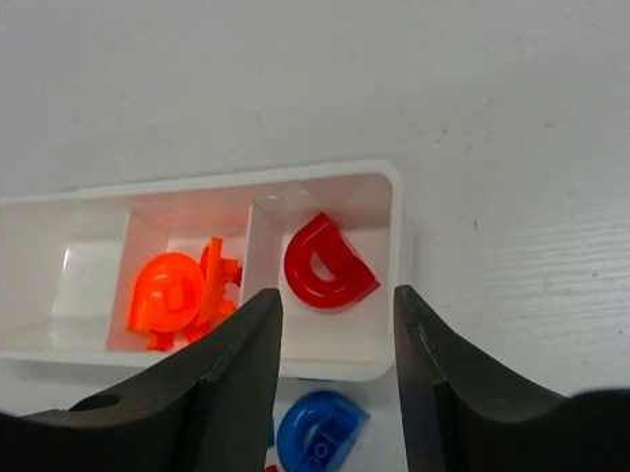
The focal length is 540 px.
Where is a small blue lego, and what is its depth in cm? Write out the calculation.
Position in the image: (318, 429)
Edges: (285, 416), (342, 462)
Size in pixels = √((342 − 285)² + (462 − 416)²) = 73 px
True size ≈ 3.8 cm
Depth = focal length × true size ÷ size in pixels = 540 × 3.8 ÷ 73 = 28.1 cm
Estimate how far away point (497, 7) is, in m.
0.318
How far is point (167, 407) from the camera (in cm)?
6.9
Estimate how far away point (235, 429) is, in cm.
9.2
